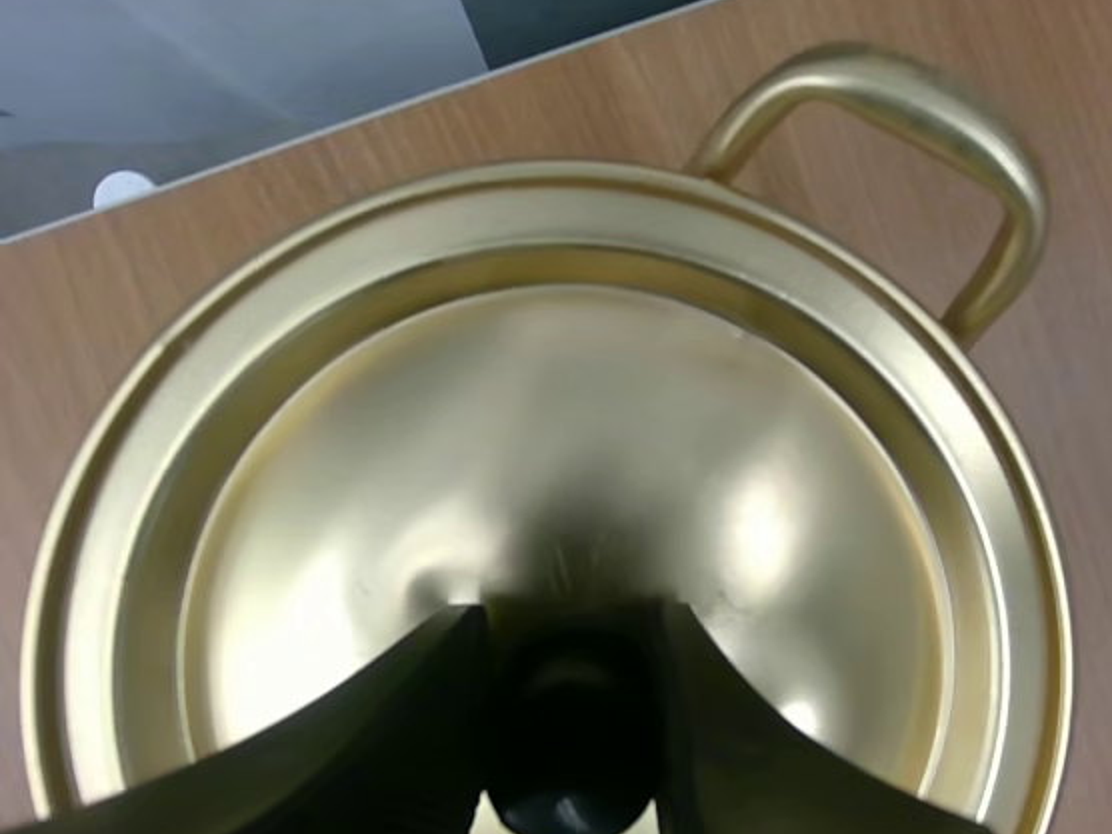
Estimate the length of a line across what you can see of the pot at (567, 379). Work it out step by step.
Physical size ≈ 15.3 cm
Edge pixels: (104, 410), (1029, 462)
Apparent size = √((1029 - 104)² + (462 - 410)²) = 926 px
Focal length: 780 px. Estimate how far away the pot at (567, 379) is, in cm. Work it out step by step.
Depth = focal length × physical size / apparent size = 780 × 15.3 / 926 = 12.9 cm
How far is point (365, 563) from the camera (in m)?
0.13
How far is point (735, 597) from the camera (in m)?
0.14
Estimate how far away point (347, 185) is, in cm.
19.3
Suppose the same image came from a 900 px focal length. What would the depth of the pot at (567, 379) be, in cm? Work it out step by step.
Depth = focal length × physical size / apparent size = 900 × 15.3 / 926 = 14.9 cm
